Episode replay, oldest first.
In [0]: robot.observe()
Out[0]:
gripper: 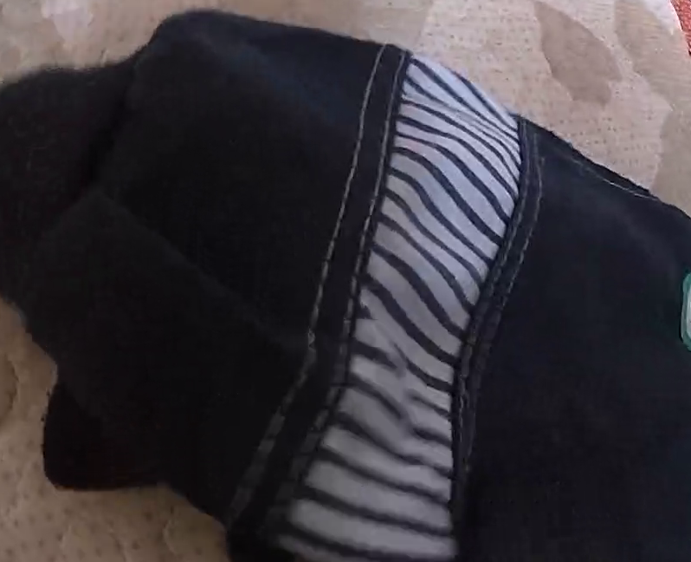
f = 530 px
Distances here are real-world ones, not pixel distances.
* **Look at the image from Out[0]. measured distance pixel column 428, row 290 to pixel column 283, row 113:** 1.7 inches
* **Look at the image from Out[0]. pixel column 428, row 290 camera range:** 4.0 inches
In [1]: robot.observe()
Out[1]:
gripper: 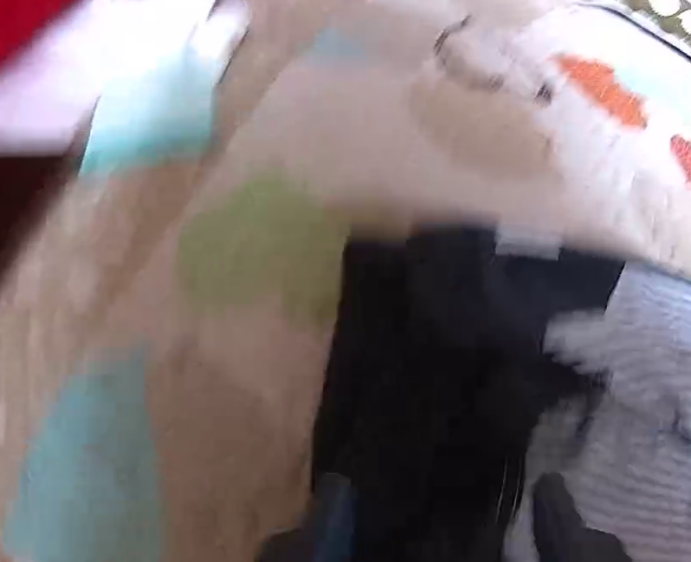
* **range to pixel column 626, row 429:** 8.0 inches
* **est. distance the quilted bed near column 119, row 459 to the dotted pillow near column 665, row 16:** 27.8 inches
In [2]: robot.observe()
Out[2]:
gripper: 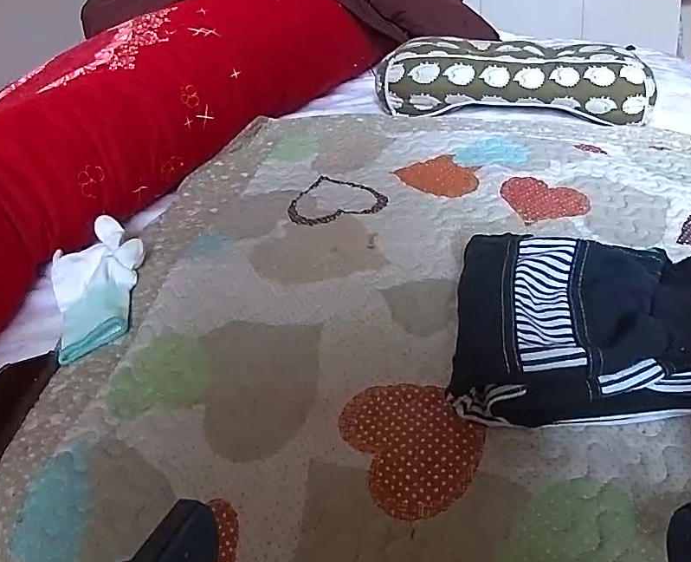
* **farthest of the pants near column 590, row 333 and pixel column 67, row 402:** Pixel column 67, row 402
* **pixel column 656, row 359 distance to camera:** 9.9 inches
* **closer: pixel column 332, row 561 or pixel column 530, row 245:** Pixel column 332, row 561
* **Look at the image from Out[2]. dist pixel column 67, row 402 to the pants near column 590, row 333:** 13.7 inches
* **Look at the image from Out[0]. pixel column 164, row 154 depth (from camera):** 3.4 inches
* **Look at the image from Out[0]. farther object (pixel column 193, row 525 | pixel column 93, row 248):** Pixel column 193, row 525
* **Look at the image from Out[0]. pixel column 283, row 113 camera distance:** 3.7 inches
